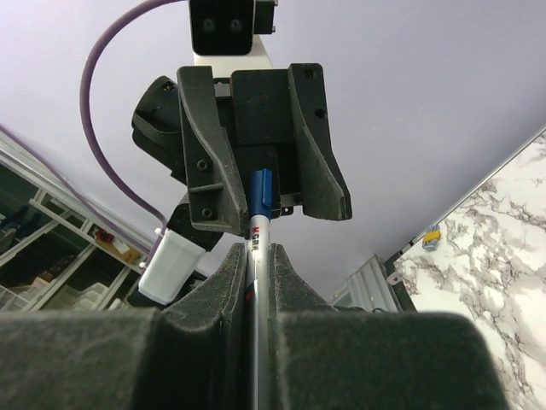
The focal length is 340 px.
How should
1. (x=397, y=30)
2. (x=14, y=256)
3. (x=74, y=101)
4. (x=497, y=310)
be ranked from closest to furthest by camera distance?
(x=497, y=310)
(x=397, y=30)
(x=74, y=101)
(x=14, y=256)

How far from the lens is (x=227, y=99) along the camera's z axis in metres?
0.217

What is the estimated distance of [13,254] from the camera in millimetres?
2181

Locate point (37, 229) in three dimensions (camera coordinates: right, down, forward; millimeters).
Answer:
(-1711, 161, 2379)

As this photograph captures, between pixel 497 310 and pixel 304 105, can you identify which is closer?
pixel 304 105

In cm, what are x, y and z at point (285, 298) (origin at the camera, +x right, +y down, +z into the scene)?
(0.3, 2.3, 8.4)

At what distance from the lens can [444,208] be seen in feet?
2.310

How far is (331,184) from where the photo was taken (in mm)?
166

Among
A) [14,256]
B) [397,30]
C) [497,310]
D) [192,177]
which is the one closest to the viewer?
[192,177]

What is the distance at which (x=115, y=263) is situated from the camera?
2572 mm

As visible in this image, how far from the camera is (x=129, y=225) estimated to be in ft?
2.495

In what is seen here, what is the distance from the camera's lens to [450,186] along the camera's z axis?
2.244 feet

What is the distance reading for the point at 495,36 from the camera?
22.40 inches

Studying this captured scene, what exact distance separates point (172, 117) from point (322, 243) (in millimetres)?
525

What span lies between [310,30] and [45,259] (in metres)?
2.462

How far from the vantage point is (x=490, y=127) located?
0.631m

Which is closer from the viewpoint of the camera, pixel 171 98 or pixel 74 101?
pixel 171 98

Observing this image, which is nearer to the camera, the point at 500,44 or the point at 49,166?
the point at 500,44

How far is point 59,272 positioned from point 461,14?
2602 millimetres

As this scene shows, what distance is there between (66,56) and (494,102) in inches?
31.41

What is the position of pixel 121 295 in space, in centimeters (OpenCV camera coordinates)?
(-113.3, 65.5, 245.2)

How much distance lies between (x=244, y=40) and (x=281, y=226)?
54.0cm

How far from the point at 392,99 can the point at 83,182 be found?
2.160 ft
